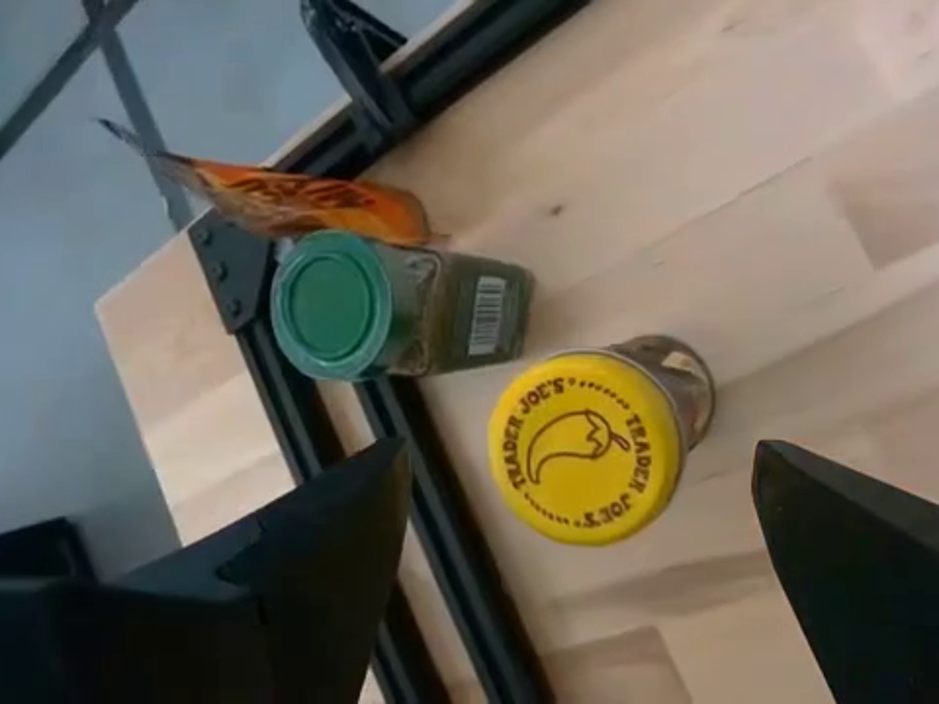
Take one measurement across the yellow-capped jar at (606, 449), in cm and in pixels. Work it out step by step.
Physical size ≈ 4.7 cm
Endpoints: (585, 350), (626, 537)
Apparent size = √((626 − 585)² + (537 − 350)²) = 191 px
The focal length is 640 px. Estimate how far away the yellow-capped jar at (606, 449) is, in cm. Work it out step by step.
Distance = focal length × physical size ÷ apparent size = 640 × 4.7 ÷ 191 = 15.7 cm
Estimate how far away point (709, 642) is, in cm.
25.3
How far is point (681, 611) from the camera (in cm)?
25.7
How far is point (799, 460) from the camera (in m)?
0.093
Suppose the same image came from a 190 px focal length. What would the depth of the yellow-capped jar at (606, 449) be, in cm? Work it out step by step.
Distance = focal length × physical size ÷ apparent size = 190 × 4.7 ÷ 191 = 4.7 cm
